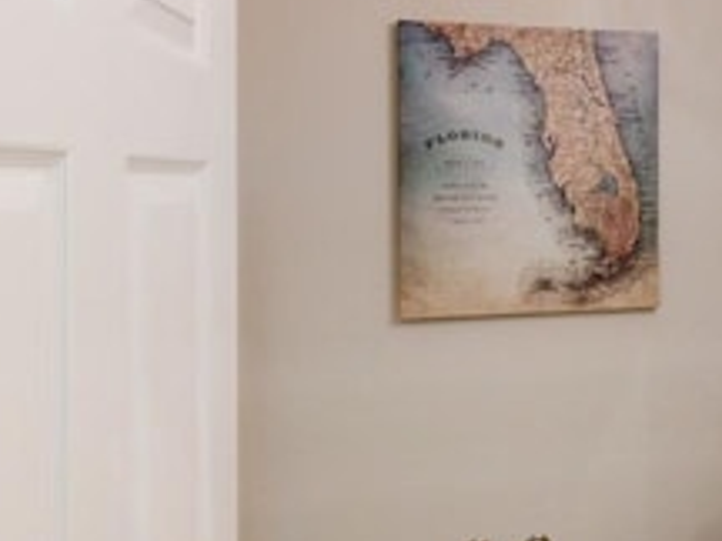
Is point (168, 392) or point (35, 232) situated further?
point (168, 392)

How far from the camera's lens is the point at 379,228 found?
2593 mm

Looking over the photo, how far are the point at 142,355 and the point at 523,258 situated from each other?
1.65m

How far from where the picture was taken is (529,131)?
2547 millimetres

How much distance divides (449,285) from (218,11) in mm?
1360

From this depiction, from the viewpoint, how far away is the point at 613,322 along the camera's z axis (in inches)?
101

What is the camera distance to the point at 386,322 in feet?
8.49

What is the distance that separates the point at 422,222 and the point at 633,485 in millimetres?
910

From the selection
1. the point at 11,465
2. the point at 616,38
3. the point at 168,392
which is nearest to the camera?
the point at 11,465

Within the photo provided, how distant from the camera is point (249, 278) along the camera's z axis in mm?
2573

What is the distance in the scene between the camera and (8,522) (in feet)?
2.55

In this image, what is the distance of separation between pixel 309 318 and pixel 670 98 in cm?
112

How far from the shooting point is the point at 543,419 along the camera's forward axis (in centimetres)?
257

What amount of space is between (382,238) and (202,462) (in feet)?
4.74

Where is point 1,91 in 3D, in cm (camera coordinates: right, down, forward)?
(-23, -12, 78)

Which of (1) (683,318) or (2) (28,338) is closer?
(2) (28,338)

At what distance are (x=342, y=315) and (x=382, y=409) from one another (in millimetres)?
261

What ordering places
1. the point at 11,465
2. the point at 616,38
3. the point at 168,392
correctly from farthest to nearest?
the point at 616,38
the point at 168,392
the point at 11,465

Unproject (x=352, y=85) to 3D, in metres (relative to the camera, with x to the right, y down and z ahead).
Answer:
(0.00, -0.46, 2.60)

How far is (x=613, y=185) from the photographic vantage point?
2.54m

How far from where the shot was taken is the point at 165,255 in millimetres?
1108

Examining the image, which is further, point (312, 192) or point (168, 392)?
point (312, 192)

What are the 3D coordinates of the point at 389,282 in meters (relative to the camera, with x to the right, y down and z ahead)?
(0.08, 0.03, 2.59)
